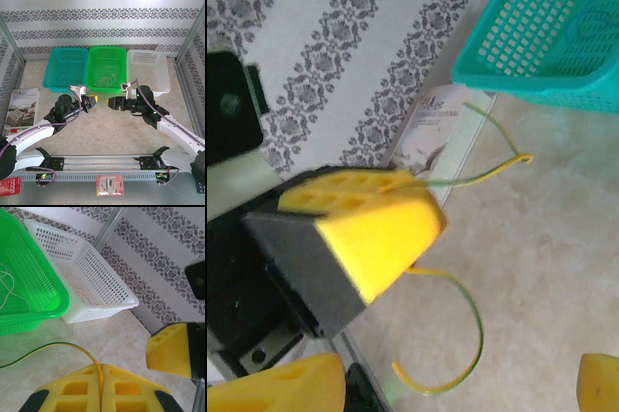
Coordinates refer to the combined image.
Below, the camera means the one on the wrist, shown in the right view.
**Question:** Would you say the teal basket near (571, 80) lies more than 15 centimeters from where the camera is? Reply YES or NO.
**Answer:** YES

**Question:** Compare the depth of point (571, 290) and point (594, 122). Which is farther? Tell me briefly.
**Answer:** In this photo, of point (571, 290) and point (594, 122), the more distant one is point (594, 122).

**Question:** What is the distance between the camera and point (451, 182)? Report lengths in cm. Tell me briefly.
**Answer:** Point (451, 182) sits 57.8 centimeters from the camera.

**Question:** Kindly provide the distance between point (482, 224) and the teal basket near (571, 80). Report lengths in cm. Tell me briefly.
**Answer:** From point (482, 224) to the teal basket near (571, 80) it is 22.4 centimeters.

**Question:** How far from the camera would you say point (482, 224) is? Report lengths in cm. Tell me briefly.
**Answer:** The estimated depth of point (482, 224) from the camera is 48.6 centimeters.

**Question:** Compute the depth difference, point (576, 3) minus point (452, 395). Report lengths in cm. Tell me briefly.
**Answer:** Taking point (452, 395) as the reference, point (576, 3) is farther away by 9.4 centimeters.

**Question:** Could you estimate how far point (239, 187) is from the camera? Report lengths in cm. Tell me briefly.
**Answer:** The z-distance from the camera to point (239, 187) is 19.0 centimeters.

